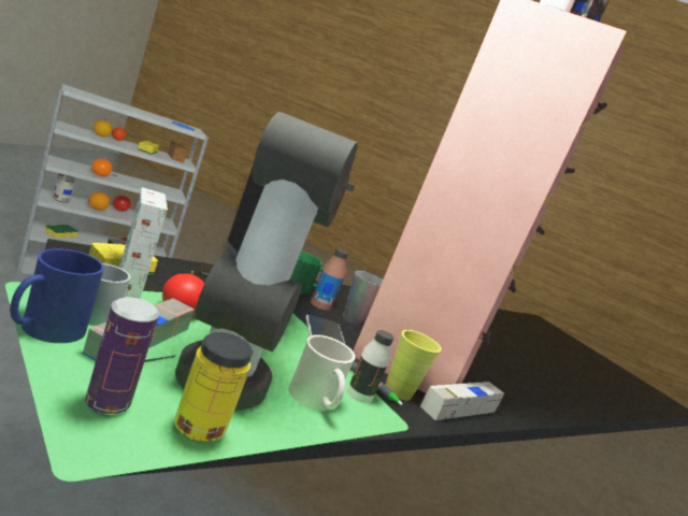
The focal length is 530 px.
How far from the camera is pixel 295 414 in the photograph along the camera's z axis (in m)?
0.768

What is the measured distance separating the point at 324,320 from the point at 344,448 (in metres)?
0.395

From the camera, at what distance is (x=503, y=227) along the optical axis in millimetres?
916

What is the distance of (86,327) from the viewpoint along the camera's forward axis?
749mm

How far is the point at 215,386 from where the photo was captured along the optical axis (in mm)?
611

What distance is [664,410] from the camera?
1465 millimetres

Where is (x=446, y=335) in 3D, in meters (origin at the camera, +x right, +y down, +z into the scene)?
(0.189, 0.144, 0.972)

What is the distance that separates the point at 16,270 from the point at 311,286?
1.563 m

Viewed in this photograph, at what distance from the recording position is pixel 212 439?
2.088 ft

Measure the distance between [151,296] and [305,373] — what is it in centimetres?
34.7

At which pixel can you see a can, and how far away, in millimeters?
(122,356), 596 millimeters

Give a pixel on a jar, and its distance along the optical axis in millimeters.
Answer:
[213, 387], 611 millimeters

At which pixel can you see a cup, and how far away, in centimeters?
[411,363], 91.1 centimeters

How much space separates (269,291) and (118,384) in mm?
210

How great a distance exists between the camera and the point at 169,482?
141.9 centimetres

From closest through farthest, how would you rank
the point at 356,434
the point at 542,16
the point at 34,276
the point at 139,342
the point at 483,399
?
1. the point at 139,342
2. the point at 34,276
3. the point at 356,434
4. the point at 542,16
5. the point at 483,399

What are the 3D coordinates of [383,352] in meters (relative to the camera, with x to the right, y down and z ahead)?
(0.064, 0.152, 0.855)

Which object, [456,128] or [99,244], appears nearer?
[456,128]

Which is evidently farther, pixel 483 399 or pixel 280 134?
pixel 483 399

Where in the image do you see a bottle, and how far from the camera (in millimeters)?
(371,368), 856 millimeters

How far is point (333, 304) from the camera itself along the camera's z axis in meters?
1.267
